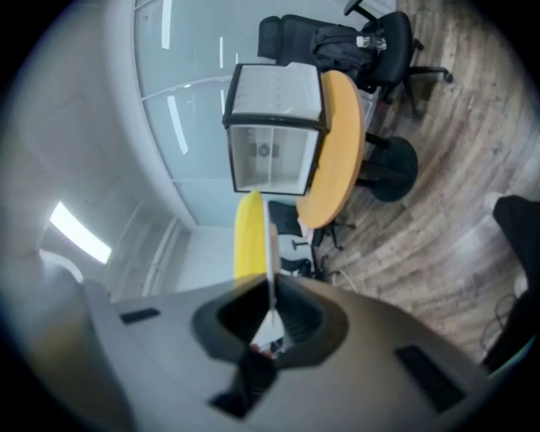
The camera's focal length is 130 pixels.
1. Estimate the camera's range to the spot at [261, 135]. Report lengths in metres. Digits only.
0.70
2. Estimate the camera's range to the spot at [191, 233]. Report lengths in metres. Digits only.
2.34
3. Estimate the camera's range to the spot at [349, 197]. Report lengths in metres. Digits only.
1.34
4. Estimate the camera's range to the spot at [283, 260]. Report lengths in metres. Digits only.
1.78
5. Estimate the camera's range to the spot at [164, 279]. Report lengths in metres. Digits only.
1.69
